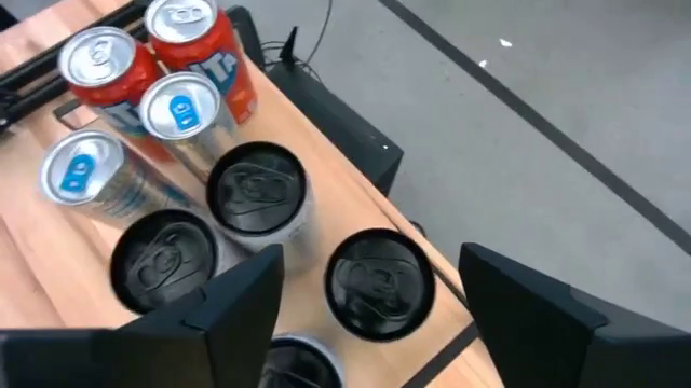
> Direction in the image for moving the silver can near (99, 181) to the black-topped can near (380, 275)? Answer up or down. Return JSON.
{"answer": "down"}
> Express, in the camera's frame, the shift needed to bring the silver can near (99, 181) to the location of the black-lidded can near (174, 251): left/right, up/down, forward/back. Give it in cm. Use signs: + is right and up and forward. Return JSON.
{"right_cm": 6.2, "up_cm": -3.7, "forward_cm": -3.3}
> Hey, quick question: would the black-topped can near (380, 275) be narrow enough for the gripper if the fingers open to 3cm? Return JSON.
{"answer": false}
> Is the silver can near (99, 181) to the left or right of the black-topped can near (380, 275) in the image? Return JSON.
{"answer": "left"}
